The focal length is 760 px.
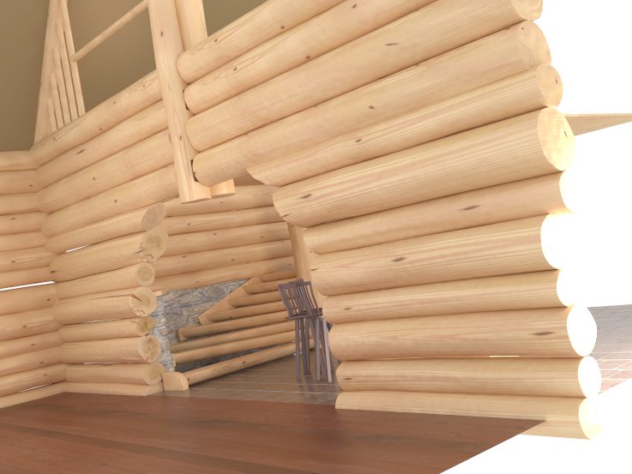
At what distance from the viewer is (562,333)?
587 centimetres

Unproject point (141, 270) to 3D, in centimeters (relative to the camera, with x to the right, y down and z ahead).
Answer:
(-262, 50, 1152)

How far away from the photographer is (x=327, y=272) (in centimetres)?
795

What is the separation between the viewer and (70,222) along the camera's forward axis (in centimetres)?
1290

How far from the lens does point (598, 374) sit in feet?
19.8

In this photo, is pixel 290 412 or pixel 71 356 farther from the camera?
pixel 71 356

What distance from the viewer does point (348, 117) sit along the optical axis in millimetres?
7492

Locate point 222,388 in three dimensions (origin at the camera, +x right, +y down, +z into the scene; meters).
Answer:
(-1.32, 2.15, 10.80)

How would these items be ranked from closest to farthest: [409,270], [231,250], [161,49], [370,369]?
[409,270] → [370,369] → [161,49] → [231,250]

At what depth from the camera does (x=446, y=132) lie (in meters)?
6.70

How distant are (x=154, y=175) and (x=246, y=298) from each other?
13.2 feet

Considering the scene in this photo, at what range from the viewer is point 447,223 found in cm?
682

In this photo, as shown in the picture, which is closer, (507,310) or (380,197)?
(507,310)

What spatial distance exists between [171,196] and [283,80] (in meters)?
3.06

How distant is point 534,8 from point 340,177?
8.21ft

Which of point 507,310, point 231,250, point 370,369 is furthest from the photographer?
point 231,250

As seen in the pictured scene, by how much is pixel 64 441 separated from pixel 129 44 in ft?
25.6

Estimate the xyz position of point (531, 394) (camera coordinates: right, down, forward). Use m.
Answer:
(1.79, 1.31, 6.25)

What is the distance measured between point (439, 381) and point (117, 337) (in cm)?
679

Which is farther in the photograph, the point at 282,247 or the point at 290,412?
the point at 282,247

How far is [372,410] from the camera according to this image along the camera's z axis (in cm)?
757

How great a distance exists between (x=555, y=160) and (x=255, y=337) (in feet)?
27.0

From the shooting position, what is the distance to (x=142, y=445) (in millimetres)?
7926
